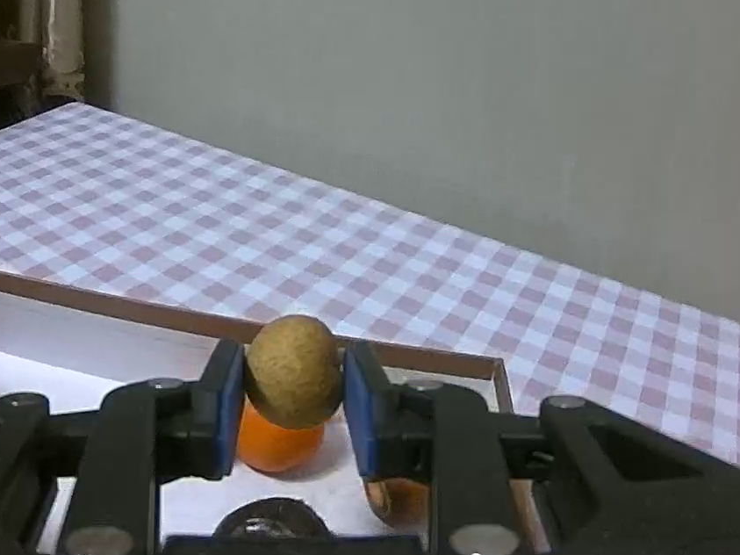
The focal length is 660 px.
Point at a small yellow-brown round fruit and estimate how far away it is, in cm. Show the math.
Pixel: (292, 356)
Edges: (294, 315), (294, 428)
Size in the image = 428 − 315 = 113 px
True size ≈ 2.5 cm
Depth = focal length × true size ÷ size in the image = 660 × 2.5 ÷ 113 = 14.6 cm
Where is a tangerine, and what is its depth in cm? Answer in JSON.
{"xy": [268, 448], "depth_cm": 22.9}
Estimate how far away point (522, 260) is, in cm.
42.0
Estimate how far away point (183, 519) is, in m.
0.215
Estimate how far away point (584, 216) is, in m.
0.442
